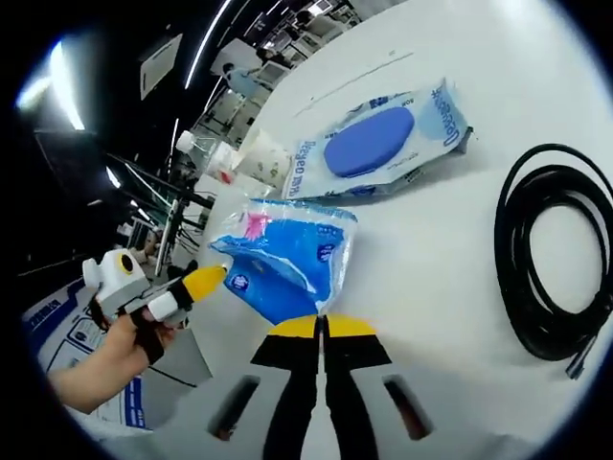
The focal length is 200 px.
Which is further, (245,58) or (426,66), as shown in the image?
(245,58)

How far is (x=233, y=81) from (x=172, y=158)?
10.005ft

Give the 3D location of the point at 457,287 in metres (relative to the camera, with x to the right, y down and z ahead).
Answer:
(0.082, 0.037, 0.093)

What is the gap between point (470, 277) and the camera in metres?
0.089

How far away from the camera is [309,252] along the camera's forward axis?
136 mm

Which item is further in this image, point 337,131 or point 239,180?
point 239,180

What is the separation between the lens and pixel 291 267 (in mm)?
137

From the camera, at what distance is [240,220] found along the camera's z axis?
0.608 feet

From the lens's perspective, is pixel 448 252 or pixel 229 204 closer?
pixel 448 252

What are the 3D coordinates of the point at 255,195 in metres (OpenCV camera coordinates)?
(-0.118, -0.055, 0.377)

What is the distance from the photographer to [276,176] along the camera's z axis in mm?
261

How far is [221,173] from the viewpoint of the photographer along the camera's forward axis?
27.7cm

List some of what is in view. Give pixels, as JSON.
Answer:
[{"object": "coiled black cable", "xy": [547, 268]}]

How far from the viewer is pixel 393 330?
11.2cm

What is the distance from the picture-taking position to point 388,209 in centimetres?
15.2

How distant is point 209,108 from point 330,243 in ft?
18.876

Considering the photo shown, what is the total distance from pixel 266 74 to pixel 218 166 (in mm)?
2851

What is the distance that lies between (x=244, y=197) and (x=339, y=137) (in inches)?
11.23
